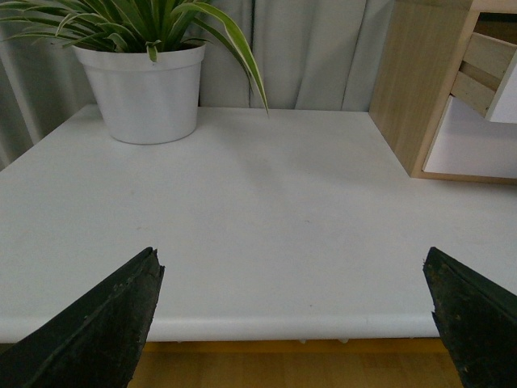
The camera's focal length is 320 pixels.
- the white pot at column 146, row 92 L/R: left
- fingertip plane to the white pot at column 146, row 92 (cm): 36
